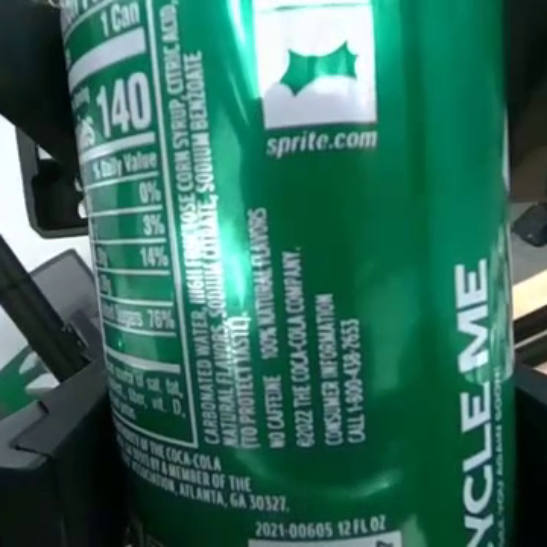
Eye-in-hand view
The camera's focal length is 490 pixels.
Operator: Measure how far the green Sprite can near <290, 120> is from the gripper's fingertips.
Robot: 0.066 meters
